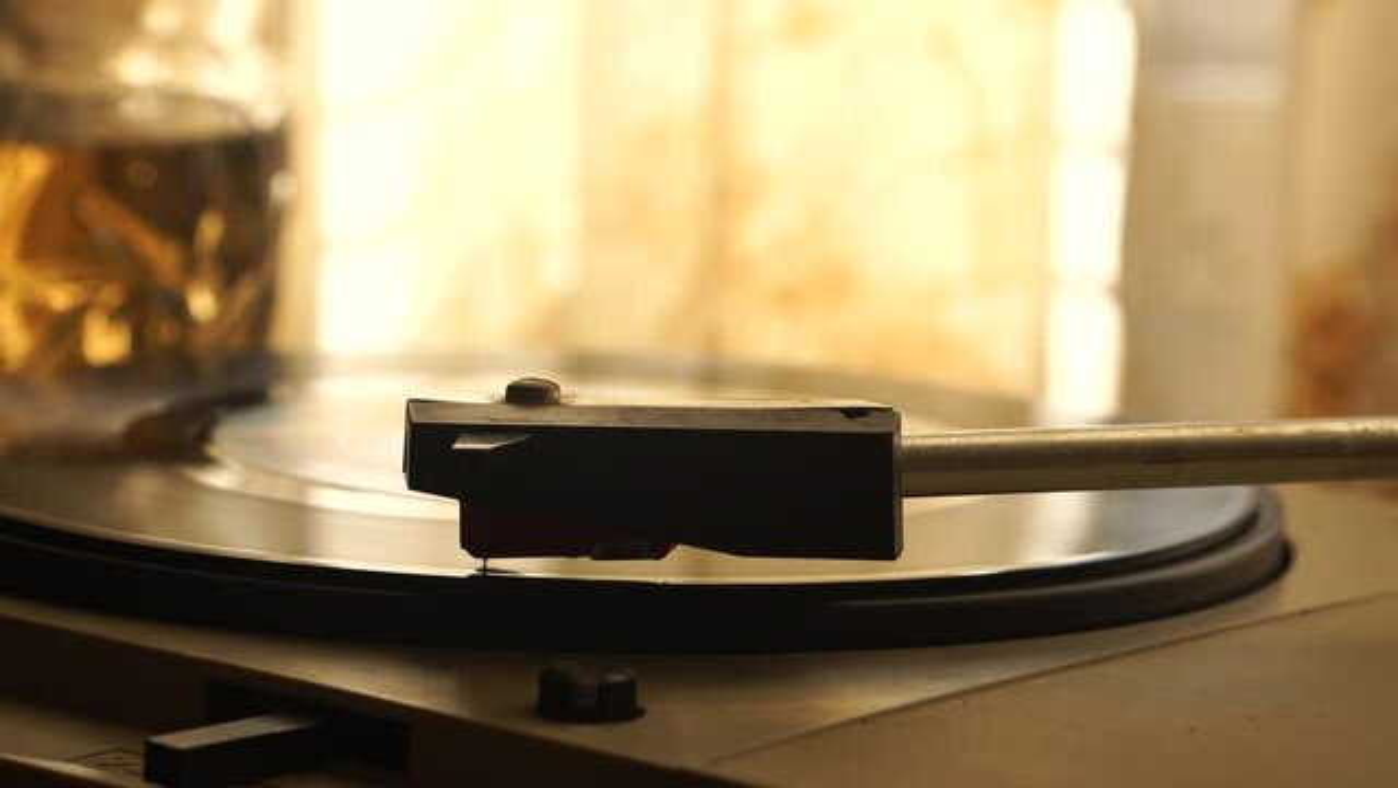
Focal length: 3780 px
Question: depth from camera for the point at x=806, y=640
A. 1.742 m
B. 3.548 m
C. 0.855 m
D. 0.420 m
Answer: D

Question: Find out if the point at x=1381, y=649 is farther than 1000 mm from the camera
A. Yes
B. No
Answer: B

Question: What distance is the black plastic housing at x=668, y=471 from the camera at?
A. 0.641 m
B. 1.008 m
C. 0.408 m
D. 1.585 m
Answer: C

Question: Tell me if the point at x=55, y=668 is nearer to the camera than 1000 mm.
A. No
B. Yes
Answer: B

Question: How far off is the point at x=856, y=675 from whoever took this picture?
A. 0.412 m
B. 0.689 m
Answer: A

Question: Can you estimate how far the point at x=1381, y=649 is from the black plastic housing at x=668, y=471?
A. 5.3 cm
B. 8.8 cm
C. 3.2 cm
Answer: B

